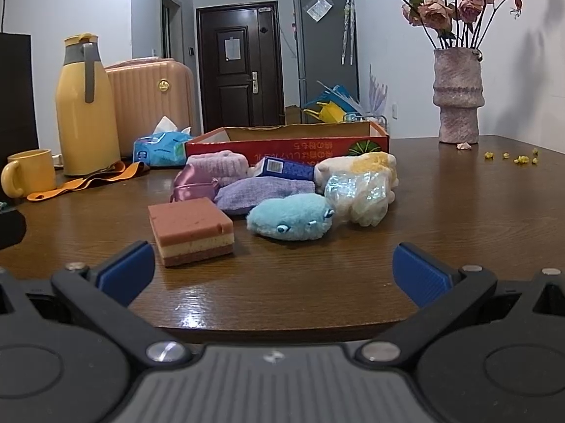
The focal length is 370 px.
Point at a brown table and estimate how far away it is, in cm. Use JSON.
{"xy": [495, 212], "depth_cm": 37.8}
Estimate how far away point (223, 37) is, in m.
5.027
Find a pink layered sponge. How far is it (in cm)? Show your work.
Position in the image: (191, 230)
Endpoints: (154, 238), (232, 221)
Span in the image = sqrt((232 - 154)**2 + (238 - 221)**2) = 80 px
Real span ~ 7.3 cm
Distance from the camera = focal length * real span / span in the image = 370 * 7.3 / 80 = 33.8 cm
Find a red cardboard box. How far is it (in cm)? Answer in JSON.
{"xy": [288, 142], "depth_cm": 56.4}
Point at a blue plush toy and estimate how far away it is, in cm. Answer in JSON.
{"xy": [291, 216], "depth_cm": 34.8}
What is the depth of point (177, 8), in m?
4.238
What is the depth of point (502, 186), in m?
0.473
